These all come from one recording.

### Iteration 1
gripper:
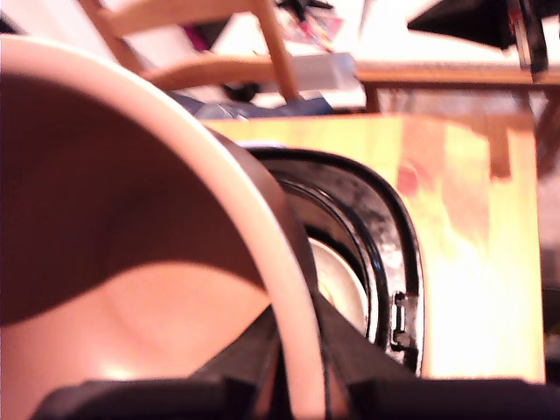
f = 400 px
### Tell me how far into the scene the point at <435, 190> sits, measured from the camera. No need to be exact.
15 inches

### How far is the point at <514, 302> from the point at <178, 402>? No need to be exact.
13 inches


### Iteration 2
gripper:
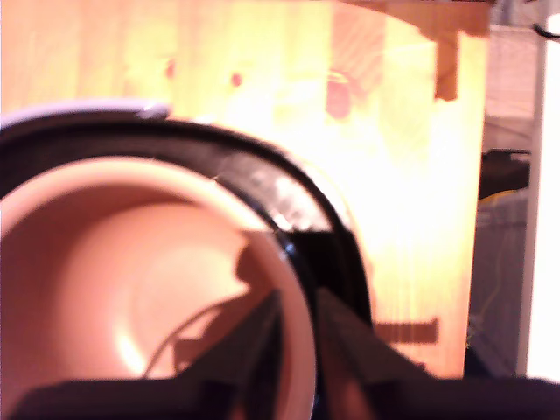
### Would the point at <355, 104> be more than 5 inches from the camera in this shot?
yes

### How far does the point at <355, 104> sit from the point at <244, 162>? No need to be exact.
7 inches

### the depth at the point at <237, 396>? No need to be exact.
3 inches

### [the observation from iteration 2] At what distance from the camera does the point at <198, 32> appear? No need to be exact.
12 inches

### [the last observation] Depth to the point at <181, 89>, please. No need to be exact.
12 inches

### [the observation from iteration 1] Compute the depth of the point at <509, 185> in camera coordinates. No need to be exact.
14 inches

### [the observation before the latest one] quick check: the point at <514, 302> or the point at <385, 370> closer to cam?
the point at <385, 370>

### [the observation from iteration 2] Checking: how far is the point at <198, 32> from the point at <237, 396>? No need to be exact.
12 inches

